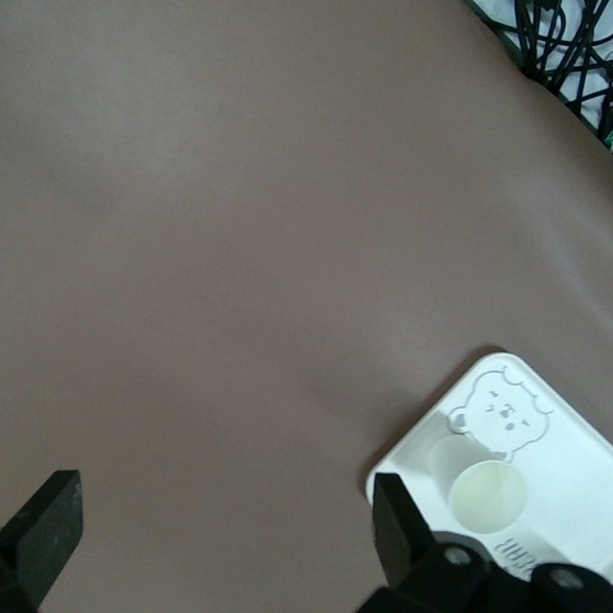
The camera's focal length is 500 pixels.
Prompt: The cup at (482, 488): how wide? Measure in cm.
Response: Just about 6.5 centimetres.

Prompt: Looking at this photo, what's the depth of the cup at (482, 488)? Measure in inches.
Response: Looks like 18.2 inches.

